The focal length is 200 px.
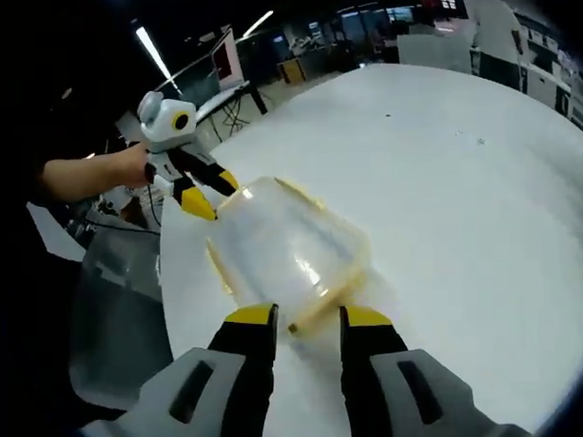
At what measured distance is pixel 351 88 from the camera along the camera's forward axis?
570mm

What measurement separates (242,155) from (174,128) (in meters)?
0.313

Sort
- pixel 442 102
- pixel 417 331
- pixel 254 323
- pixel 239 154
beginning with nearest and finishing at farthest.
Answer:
pixel 254 323 < pixel 417 331 < pixel 442 102 < pixel 239 154

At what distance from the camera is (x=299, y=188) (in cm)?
32.1

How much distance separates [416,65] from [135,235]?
151.9cm

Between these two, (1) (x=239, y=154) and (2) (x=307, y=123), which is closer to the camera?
(2) (x=307, y=123)

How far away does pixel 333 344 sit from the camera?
160mm

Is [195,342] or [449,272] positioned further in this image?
[195,342]

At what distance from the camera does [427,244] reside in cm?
17.7

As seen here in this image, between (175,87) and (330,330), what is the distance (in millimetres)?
6218

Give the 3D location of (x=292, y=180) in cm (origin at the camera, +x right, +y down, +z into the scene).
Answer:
(0.1, -6.6, 34.3)

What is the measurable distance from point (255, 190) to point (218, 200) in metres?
0.220

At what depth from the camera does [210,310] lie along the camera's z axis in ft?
0.796

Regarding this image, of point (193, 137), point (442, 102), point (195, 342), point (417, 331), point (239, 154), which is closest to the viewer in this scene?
point (417, 331)

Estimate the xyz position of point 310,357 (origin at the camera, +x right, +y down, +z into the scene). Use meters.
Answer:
(0.016, 0.134, 0.159)

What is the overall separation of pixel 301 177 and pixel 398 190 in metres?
0.165

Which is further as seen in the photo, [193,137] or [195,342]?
[193,137]

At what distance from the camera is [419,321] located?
0.137 meters

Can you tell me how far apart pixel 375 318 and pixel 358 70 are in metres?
1.054

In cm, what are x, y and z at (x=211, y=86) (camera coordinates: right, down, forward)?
(-216.2, -345.2, 419.3)

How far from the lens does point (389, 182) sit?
0.824 feet

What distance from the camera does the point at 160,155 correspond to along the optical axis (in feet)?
0.718

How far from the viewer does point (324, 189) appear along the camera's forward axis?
29.5 centimetres
